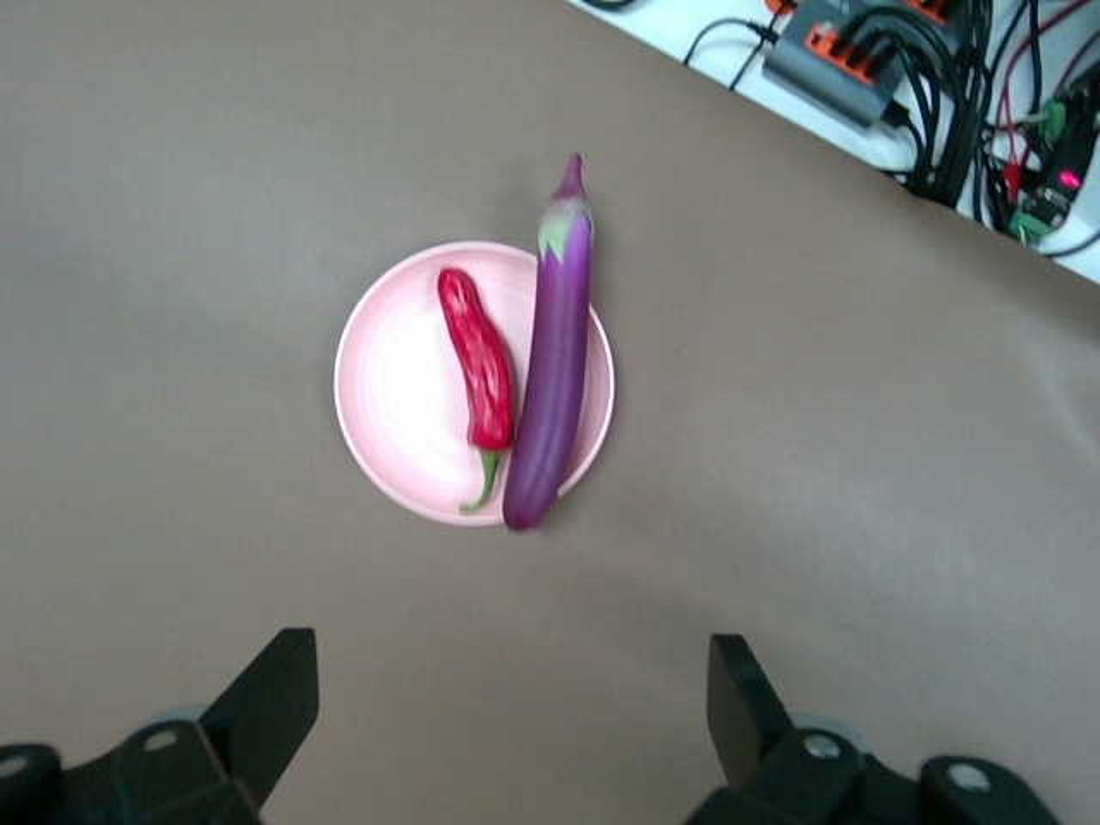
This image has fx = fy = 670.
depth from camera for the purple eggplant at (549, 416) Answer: around 43.9 centimeters
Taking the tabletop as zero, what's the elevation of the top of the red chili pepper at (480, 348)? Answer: around 3.9 centimeters
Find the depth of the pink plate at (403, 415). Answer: around 48.8 centimeters
